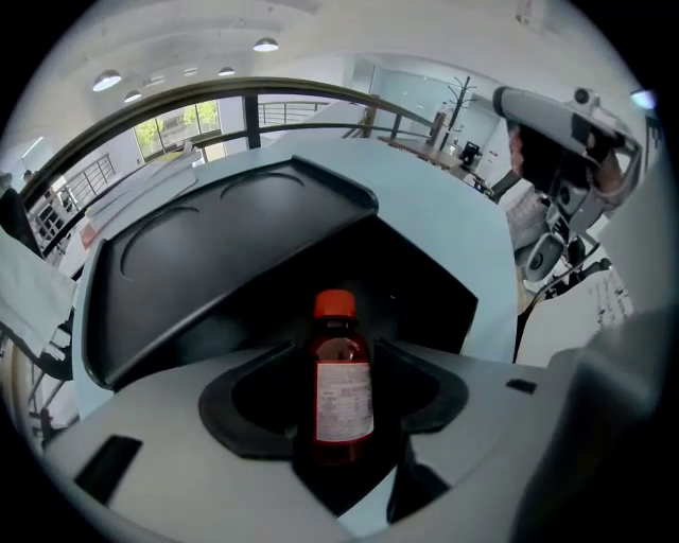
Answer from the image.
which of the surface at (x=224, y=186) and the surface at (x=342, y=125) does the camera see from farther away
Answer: surface at (x=342, y=125)
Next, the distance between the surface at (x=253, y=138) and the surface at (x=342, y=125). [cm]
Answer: 60.3
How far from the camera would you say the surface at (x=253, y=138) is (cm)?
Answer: 57.3
